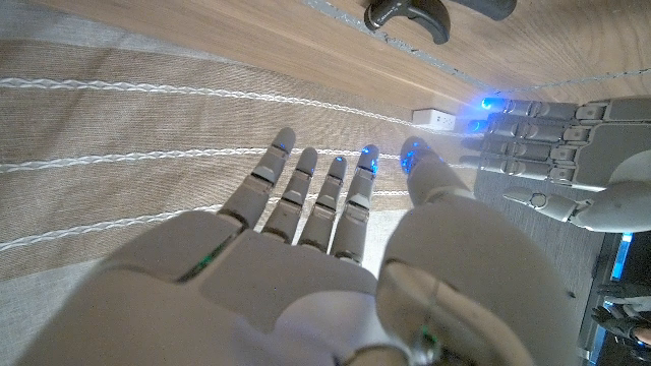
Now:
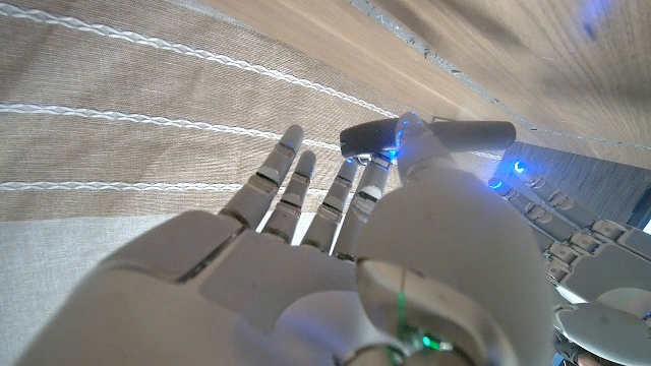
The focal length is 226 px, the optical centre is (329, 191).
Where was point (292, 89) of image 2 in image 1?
[283, 107]
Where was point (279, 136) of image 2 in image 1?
hidden
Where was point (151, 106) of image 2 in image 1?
[165, 142]
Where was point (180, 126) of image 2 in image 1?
[192, 156]
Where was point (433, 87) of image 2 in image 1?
[402, 75]
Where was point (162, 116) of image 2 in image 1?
[175, 149]
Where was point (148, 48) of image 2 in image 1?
[158, 94]
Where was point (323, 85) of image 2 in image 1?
[309, 99]
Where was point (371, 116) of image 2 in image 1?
[356, 119]
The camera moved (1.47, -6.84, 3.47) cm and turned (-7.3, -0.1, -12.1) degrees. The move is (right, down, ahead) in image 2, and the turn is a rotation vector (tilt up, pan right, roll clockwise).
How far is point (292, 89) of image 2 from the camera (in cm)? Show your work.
In image 1: (283, 107)
Lens distortion: small, but non-square pixels can throw off triangulation
Estimated depth ~ 44.3 cm
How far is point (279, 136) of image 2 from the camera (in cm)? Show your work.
In image 1: hidden, so can't triangulate
Estimated depth ~ 46.1 cm
